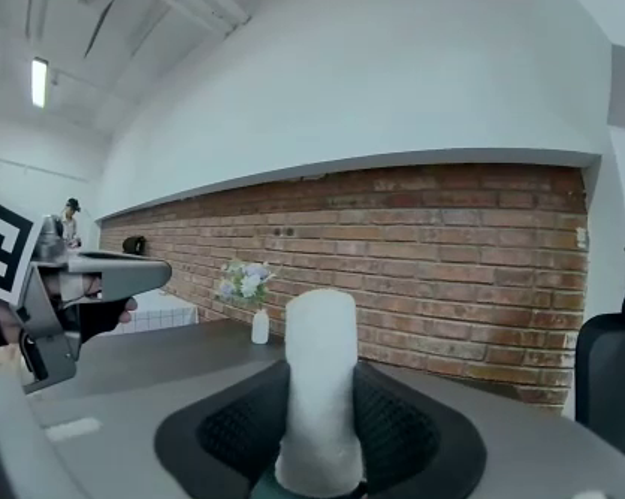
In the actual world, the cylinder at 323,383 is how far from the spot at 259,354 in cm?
67.5

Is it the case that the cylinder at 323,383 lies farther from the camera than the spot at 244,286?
No.

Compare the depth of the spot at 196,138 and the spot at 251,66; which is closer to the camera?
spot at 251,66

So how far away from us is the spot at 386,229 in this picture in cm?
72.6

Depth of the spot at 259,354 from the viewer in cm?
68.3

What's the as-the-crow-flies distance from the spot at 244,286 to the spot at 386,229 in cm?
51.0

